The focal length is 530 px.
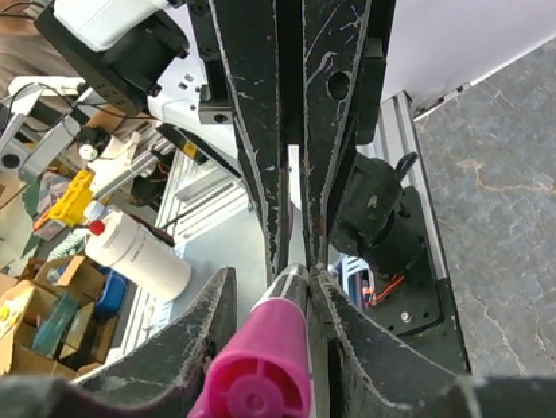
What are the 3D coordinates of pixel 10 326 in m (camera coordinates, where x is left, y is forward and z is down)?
(1.316, 2.563, 0.579)

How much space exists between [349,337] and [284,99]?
0.351 ft

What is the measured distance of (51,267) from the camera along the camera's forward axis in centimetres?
302.7

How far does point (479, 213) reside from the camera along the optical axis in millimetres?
568

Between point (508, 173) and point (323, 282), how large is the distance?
19.74 inches

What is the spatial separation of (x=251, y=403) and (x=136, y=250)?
0.777 meters

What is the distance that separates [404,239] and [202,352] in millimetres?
489

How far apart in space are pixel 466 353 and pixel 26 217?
4619 millimetres

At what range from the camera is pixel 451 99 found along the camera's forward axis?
0.718 metres

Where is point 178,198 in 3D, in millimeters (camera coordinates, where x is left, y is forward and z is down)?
(205, 1089, -21)

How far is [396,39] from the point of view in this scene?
29.40 inches

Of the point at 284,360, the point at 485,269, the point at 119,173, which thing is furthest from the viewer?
the point at 119,173

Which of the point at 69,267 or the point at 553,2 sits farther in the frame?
the point at 69,267

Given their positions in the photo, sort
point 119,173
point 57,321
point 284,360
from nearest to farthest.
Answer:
point 284,360 < point 119,173 < point 57,321

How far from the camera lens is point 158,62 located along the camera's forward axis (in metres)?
0.475

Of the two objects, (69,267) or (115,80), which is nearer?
(115,80)

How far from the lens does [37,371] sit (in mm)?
2326

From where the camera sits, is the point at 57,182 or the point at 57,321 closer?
the point at 57,321

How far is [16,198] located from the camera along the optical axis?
498.6 cm

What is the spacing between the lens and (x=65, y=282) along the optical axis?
2785 mm

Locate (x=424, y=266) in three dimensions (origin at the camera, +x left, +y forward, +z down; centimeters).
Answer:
(-15.7, 56.2, 6.1)

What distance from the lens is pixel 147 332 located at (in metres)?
0.880

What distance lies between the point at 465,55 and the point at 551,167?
279 mm
